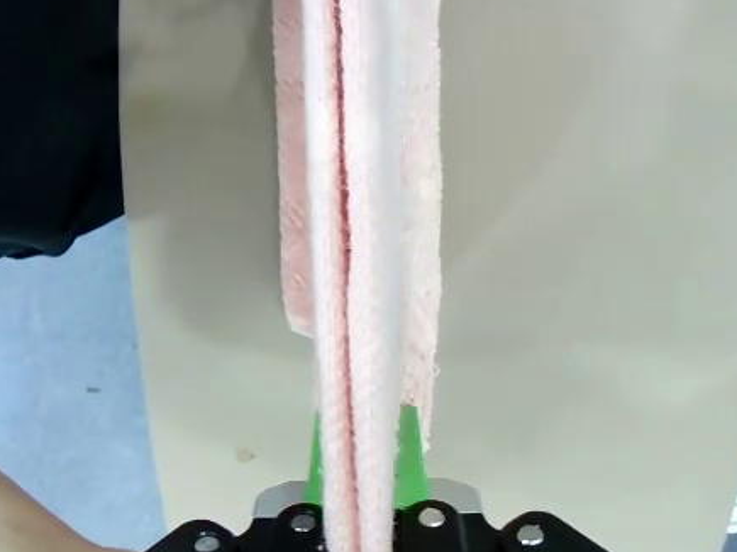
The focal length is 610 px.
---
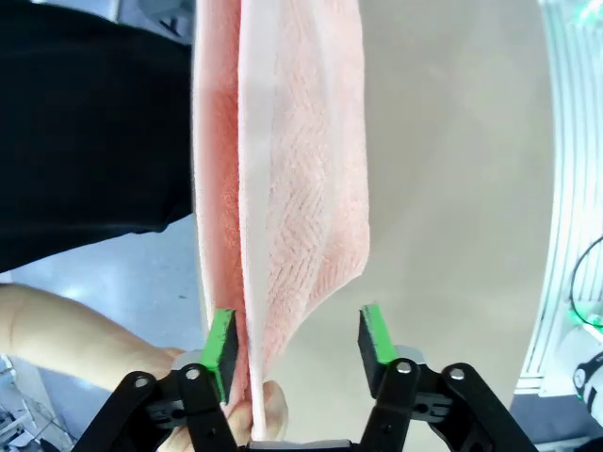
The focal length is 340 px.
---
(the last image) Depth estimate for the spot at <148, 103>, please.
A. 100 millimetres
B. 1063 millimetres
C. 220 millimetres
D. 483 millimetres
D.
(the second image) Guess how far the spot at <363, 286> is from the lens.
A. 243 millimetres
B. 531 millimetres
B.
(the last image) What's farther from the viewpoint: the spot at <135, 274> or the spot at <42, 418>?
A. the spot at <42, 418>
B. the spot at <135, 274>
A.
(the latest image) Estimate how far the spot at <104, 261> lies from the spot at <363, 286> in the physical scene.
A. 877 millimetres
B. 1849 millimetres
B.
